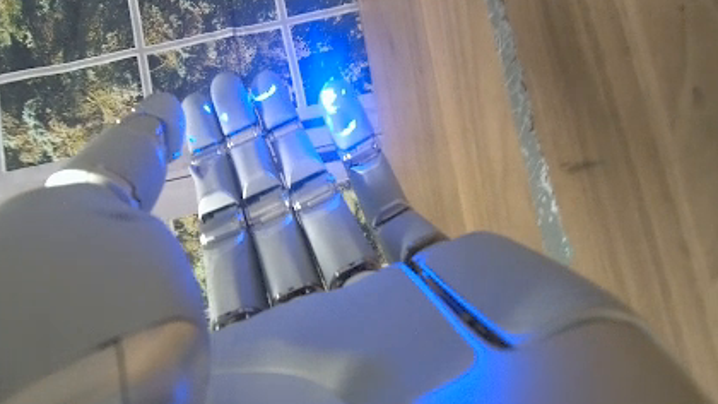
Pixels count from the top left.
**How far does pixel (383,202) lie from the point of view of this shot (millimeters)?**
137 millimetres

**Pixel (676,279) is how far from pixel (500,48) (millimeters)?**
153 millimetres

**Can you tell how far pixel (330,100) is from the camera (millimeters)?**
133 millimetres

**Which is the more distant of pixel (648,24) and pixel (500,48)?**
pixel (500,48)

**For this image, determine the depth of pixel (611,240). [millimeters]**
218 millimetres

**I'd like the distance from the camera to pixel (715,360). [millimeters]**
182 millimetres

